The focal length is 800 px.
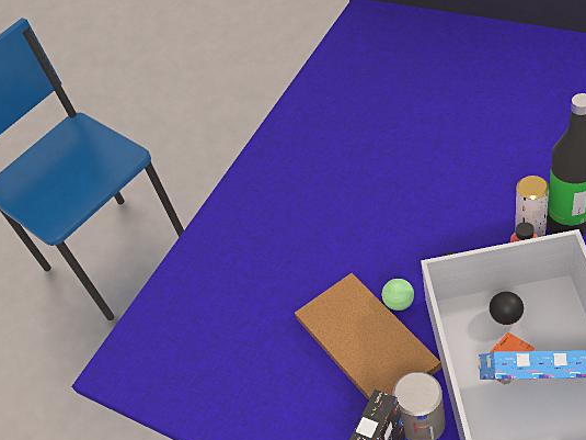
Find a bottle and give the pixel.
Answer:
[574,172]

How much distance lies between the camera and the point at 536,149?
1.616m

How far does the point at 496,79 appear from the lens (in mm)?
1763

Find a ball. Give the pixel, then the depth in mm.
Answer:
(398, 294), 1400 mm

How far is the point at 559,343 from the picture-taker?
1.335 m

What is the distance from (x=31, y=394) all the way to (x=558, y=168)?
1.944 m

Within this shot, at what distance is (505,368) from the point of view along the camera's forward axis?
3.938 feet

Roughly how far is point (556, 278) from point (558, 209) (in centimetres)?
12.1

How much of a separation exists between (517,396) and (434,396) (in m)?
0.174

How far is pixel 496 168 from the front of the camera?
160.5 cm

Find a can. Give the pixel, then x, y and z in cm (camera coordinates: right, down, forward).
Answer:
(532,203), at (40.8, -2.7, 138.5)

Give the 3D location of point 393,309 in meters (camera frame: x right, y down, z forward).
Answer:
(0.179, 0.160, 1.427)

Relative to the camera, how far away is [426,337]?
1.394 metres

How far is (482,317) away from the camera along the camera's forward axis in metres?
1.394

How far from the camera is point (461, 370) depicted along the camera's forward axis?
4.391ft

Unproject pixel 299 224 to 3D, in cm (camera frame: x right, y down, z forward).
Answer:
(1.3, 0.9, 161.4)
